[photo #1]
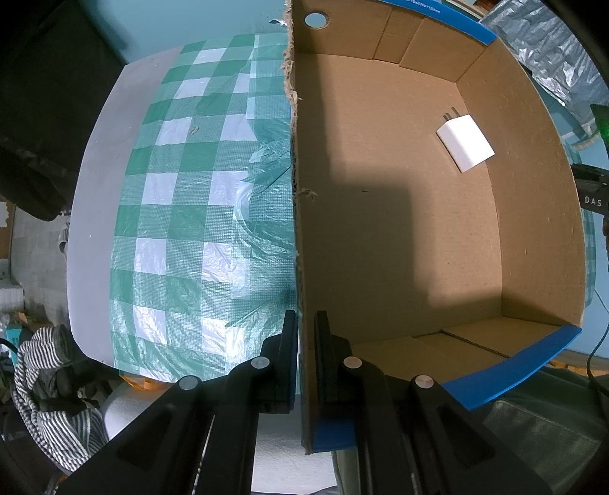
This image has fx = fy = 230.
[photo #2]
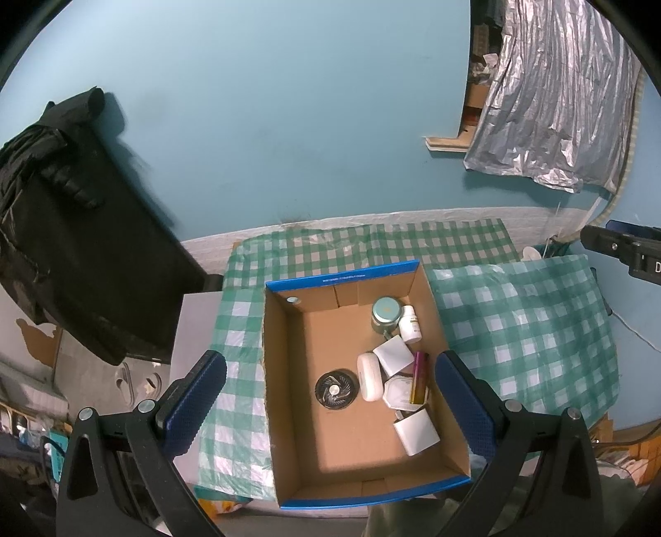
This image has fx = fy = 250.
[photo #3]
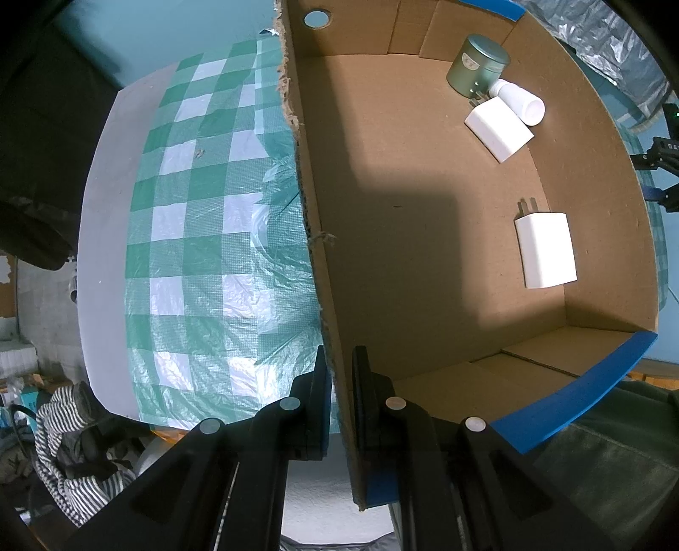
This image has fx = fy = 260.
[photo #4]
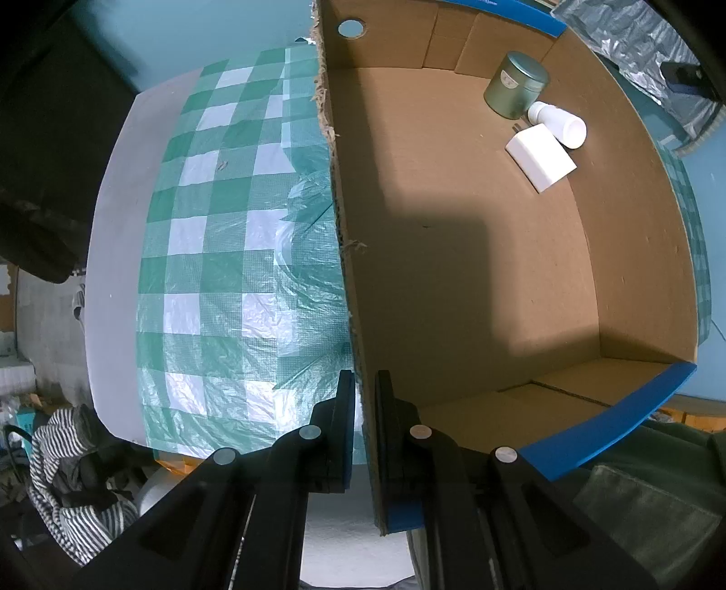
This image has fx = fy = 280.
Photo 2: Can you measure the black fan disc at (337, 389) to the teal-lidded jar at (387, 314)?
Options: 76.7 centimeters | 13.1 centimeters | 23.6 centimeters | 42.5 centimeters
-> 13.1 centimeters
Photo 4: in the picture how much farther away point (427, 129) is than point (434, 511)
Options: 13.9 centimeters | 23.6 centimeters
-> 13.9 centimeters
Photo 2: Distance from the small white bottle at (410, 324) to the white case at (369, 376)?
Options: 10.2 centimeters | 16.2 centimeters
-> 10.2 centimeters
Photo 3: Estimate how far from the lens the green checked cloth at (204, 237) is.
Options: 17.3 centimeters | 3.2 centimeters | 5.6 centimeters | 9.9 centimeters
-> 17.3 centimeters
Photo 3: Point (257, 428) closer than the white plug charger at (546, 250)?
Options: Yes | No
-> Yes
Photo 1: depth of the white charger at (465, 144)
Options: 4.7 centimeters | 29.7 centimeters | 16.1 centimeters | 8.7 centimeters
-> 16.1 centimeters
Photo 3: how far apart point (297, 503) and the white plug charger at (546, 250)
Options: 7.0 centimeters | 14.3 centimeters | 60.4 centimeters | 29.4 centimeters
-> 29.4 centimeters
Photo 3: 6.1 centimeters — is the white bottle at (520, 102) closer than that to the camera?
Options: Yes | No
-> No
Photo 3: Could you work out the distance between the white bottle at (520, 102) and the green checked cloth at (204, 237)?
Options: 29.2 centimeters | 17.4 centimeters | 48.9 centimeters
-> 29.2 centimeters
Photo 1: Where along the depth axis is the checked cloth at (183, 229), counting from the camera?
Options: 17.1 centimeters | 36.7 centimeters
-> 17.1 centimeters
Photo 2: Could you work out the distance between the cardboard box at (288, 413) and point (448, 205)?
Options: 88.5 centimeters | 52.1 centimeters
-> 88.5 centimeters
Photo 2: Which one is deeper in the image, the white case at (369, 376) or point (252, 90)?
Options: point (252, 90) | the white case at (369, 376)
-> point (252, 90)
